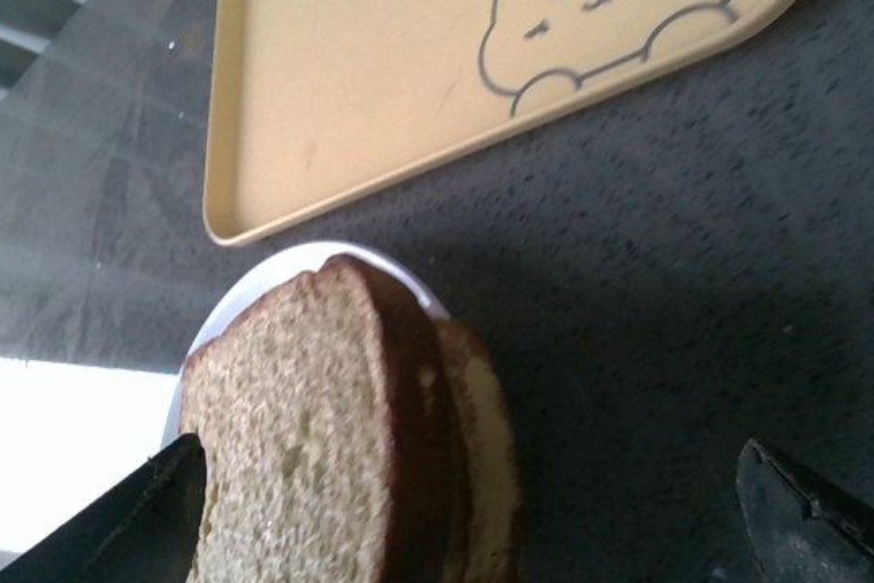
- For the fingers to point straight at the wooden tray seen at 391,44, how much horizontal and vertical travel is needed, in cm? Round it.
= left by 2, up by 3
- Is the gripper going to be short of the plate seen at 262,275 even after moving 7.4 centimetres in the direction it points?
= Yep.
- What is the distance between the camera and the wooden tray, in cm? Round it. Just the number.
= 29
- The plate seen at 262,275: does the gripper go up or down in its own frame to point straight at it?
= down
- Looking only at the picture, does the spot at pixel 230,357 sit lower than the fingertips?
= Nope.
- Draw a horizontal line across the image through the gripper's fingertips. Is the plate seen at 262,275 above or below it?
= Above.
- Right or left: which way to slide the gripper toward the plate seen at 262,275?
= left
